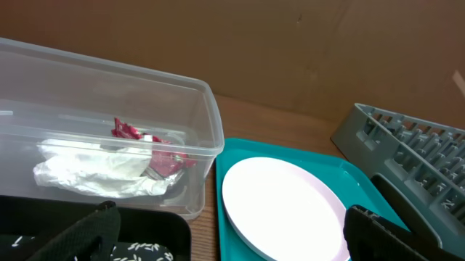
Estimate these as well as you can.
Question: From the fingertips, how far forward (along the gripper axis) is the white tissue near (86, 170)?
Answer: 13.2 centimeters

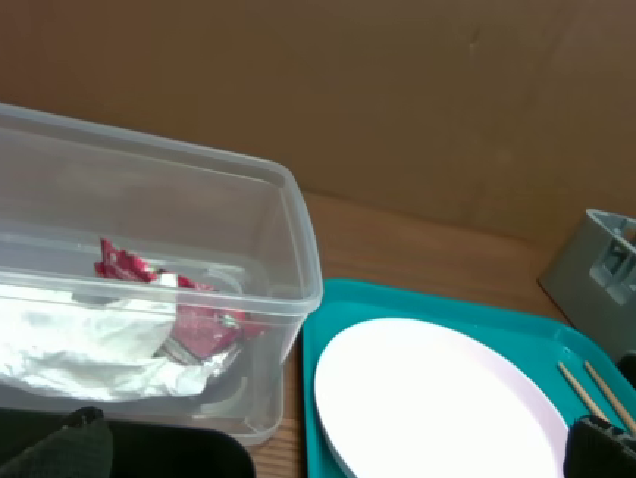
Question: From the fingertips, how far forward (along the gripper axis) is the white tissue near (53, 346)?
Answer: 13.2 centimeters

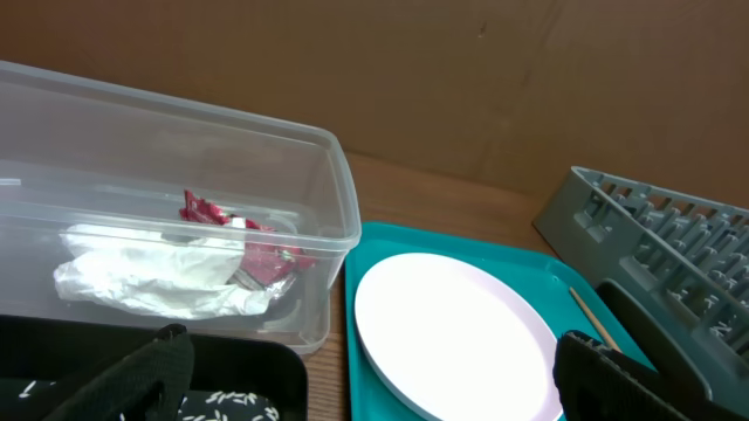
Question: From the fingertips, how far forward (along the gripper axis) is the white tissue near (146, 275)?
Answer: 13.3 centimeters

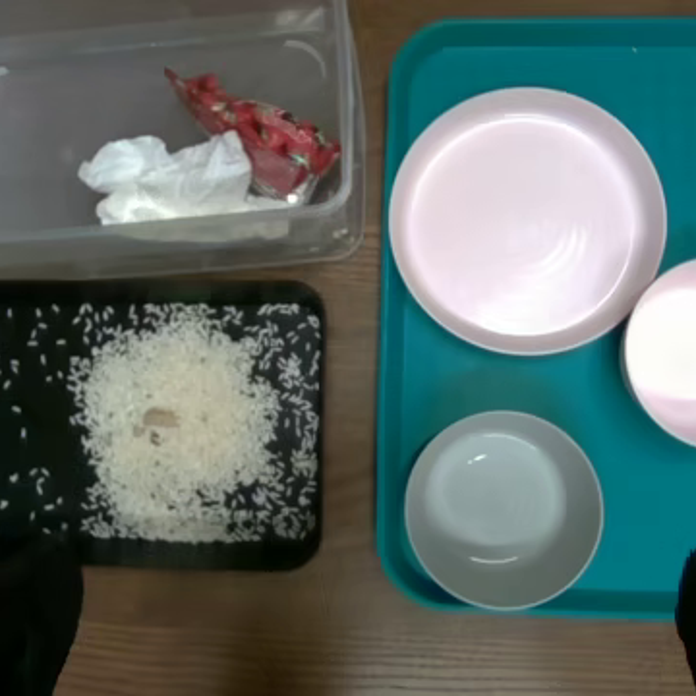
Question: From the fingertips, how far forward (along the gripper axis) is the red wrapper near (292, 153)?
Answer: 35.4 centimeters

